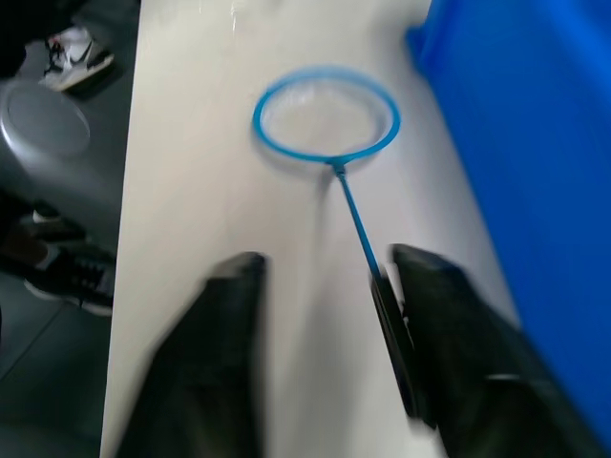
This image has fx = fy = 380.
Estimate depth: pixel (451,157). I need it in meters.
0.178 m
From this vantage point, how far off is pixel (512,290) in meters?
0.144 m
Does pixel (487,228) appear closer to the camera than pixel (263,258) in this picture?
no
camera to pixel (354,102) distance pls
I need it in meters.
0.196 m
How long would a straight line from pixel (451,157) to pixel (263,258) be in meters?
0.124 m
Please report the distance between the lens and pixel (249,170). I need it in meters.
0.174 m
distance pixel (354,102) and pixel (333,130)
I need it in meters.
0.024 m
